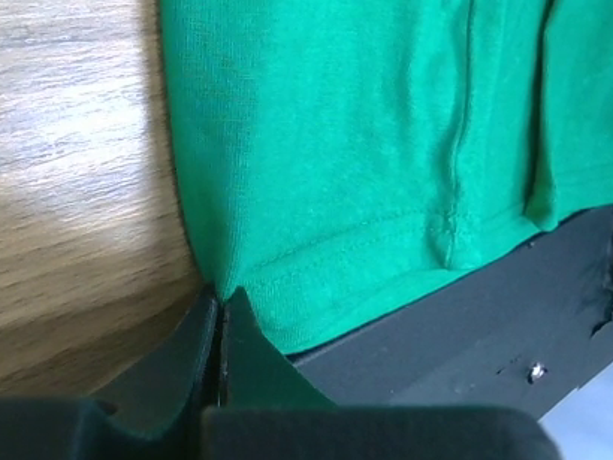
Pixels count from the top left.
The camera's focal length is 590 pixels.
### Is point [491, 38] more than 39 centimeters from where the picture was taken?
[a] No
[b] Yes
a

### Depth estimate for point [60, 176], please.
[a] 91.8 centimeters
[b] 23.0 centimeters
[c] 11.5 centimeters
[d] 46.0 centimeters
c

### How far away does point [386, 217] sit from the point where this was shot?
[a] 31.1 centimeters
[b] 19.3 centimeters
b

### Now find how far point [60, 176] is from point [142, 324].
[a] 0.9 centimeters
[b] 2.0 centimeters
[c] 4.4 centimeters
c

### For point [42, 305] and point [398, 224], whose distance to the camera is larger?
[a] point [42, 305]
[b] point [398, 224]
b

